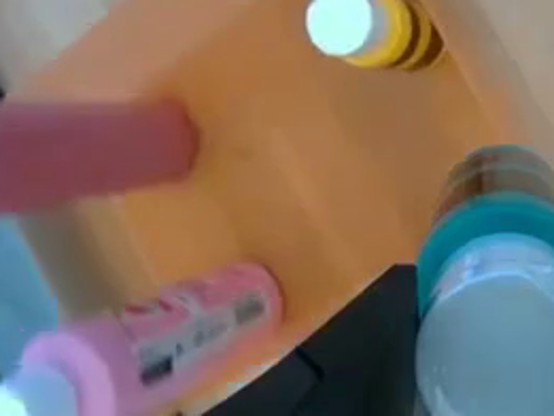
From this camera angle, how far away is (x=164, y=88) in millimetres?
426

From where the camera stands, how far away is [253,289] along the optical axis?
38.7 centimetres

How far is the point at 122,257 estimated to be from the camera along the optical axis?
1.511ft

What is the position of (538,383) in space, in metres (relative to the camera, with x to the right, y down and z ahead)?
(0.035, 0.024, 0.090)

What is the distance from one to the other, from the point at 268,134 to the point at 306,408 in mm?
338

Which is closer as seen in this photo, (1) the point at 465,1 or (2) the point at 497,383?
(2) the point at 497,383

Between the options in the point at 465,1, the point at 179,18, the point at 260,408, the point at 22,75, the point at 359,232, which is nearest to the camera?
the point at 260,408

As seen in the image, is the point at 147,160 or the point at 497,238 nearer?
the point at 497,238

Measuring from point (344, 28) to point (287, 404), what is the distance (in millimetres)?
212

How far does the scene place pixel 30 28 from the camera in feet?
1.54

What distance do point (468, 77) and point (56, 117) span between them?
0.20 meters

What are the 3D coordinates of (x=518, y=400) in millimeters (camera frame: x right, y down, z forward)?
(33, 27, 91)

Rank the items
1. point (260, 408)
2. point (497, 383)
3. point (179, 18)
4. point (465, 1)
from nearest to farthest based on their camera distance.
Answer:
point (260, 408), point (497, 383), point (465, 1), point (179, 18)

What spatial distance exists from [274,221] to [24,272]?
1456 mm

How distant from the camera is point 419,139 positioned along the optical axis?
353 millimetres

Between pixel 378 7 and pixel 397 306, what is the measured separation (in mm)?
194

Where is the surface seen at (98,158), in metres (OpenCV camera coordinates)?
(-0.082, -0.024, 0.356)

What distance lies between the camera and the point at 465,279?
9.4 cm

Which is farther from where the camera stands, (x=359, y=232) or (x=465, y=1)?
(x=359, y=232)

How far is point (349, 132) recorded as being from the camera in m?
0.37

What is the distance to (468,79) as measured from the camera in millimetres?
335

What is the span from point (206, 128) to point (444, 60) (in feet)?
0.48

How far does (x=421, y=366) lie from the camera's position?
0.10m
